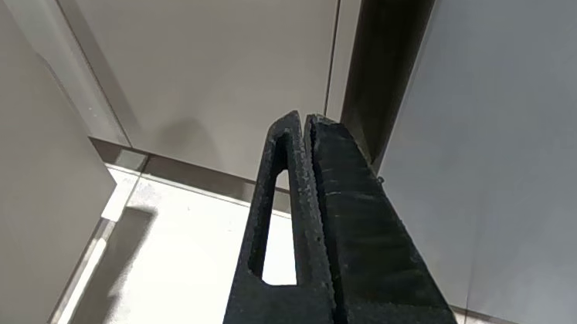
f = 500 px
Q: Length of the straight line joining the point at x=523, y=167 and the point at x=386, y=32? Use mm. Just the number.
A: 170
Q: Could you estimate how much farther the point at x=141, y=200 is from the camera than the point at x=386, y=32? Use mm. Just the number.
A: 428
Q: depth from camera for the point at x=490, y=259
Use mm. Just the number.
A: 565
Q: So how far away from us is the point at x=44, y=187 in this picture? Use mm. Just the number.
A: 588
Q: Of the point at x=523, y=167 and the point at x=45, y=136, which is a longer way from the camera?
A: point at x=45, y=136
